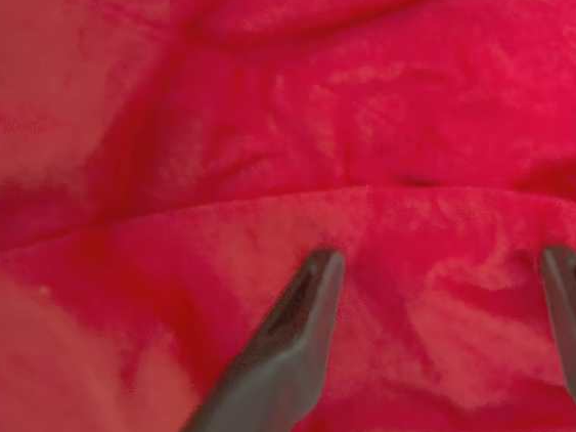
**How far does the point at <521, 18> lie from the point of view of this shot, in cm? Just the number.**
9.6

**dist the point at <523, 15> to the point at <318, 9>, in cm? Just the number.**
4.2

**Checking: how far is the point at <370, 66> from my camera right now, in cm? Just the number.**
10.3

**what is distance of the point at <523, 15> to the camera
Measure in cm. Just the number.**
9.6

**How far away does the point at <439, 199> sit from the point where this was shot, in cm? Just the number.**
9.9

